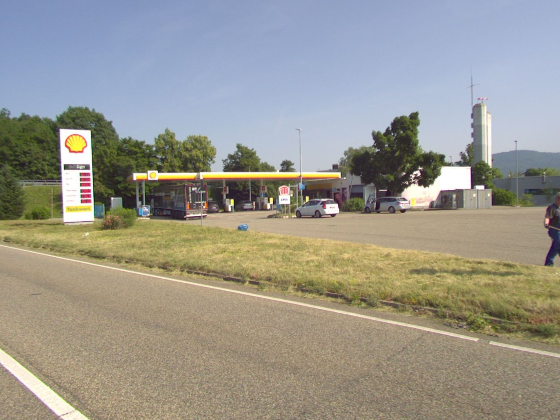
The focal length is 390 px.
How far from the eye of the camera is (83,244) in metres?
13.3

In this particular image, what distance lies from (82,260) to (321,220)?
60.7 feet

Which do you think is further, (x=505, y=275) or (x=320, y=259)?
(x=320, y=259)

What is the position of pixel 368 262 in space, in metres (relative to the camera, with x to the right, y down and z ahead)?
(1.77, 1.02, 7.91)

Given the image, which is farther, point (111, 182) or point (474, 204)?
point (111, 182)

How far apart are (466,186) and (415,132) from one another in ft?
46.0

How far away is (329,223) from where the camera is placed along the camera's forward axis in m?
24.0

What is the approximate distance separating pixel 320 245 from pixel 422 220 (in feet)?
46.4

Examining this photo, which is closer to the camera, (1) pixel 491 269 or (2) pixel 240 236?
(1) pixel 491 269

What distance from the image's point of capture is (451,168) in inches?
1849

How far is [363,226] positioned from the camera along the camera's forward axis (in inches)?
811

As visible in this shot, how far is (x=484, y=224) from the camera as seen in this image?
19597 mm

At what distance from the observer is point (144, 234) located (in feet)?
51.0

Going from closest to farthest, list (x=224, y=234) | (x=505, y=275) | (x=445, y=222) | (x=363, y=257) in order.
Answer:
(x=505, y=275) → (x=363, y=257) → (x=224, y=234) → (x=445, y=222)

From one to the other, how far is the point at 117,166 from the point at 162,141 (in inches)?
410

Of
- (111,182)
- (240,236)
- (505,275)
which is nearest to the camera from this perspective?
(505,275)

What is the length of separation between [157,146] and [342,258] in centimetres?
7077

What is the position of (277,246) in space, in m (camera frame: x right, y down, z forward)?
(-0.09, 1.02, 11.25)

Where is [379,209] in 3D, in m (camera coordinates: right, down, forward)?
(9.05, -0.07, 35.98)

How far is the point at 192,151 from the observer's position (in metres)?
74.3

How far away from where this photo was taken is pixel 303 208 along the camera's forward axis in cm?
3311

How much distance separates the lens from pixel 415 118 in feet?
130

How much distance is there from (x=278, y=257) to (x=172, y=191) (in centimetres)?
3982
